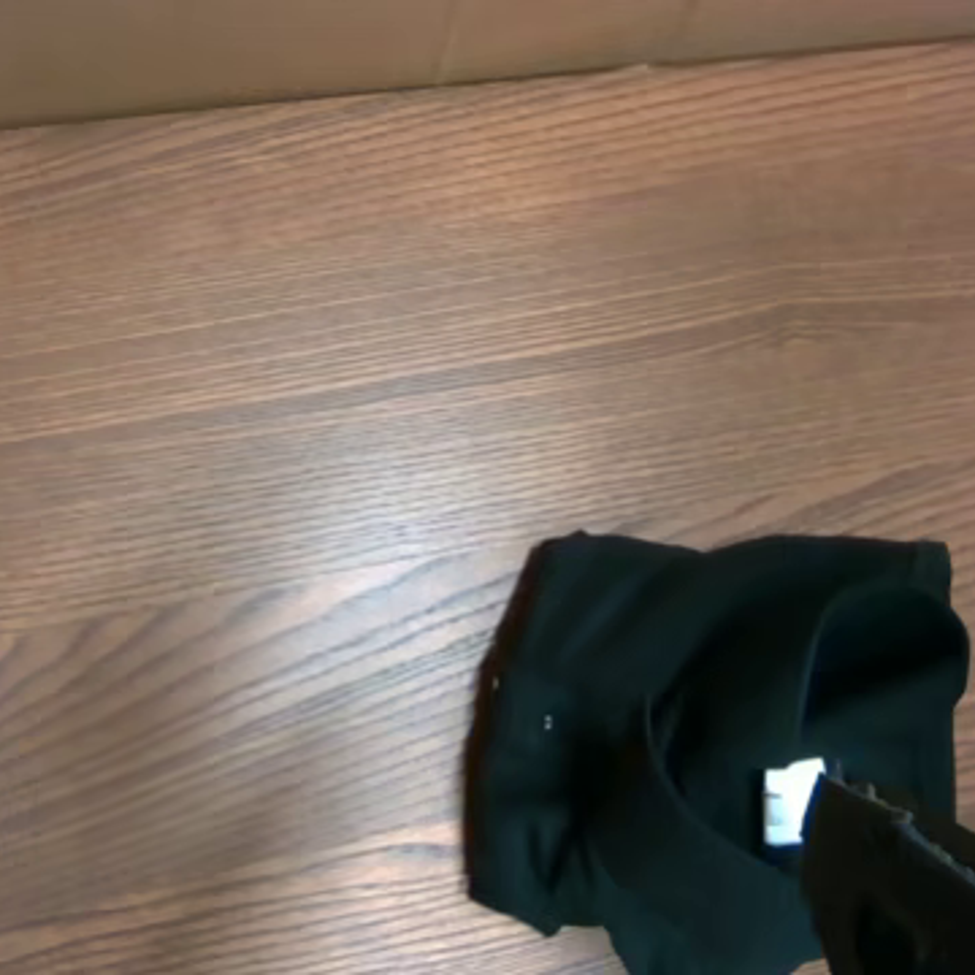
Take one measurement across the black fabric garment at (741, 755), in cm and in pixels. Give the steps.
Real size ≈ 22.1 cm
Endpoints: (472, 746), (951, 763)
Size in pixels = √((951 − 472)² + (763 − 746)²) = 479 px
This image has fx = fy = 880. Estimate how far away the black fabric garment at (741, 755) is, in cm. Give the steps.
Distance from the camera = focal length × real size / size in pixels = 880 × 22.1 / 479 = 40.6 cm
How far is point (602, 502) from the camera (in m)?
0.448
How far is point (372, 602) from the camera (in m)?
0.421
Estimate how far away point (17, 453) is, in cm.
41.2
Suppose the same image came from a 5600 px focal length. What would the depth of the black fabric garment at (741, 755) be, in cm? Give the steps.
Distance from the camera = focal length × real size / size in pixels = 5600 × 22.1 / 479 = 258.4 cm
